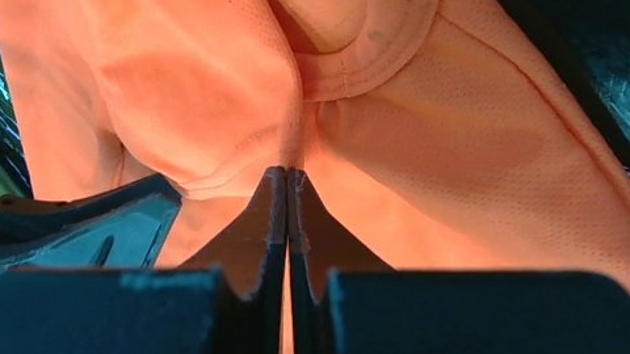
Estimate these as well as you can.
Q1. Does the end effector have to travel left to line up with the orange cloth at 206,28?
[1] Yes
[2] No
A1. 1

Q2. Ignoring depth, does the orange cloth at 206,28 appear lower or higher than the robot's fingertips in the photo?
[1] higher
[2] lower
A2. 1

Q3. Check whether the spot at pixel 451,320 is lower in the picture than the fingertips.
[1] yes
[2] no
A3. 1

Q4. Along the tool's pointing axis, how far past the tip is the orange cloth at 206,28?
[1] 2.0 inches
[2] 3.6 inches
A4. 1

